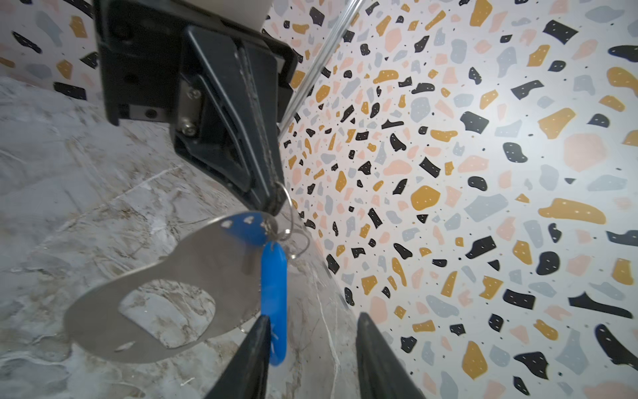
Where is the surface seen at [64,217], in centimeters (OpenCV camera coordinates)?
(-38.8, 3.0, 34.6)

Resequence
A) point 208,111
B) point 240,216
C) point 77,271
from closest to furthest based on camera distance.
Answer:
point 240,216
point 208,111
point 77,271

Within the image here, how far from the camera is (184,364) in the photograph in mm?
314

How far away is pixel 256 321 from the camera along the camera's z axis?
0.09 metres

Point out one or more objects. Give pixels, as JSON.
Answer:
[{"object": "blue tag", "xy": [274, 286]}]

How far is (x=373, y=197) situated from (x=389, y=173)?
77 mm

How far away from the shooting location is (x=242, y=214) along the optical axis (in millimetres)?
83

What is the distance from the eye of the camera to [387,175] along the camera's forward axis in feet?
2.04

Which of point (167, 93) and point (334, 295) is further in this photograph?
point (334, 295)

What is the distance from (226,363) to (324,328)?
9.26 inches

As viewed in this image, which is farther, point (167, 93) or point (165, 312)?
point (165, 312)

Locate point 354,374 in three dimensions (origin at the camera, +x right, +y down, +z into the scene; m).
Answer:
(0.086, 0.354, 0.474)

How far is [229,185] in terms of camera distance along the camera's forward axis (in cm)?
11.2

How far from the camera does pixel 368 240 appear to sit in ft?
2.08

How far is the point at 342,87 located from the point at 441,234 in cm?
53.1

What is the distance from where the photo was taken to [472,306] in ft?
1.51

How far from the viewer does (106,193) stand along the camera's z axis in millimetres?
414
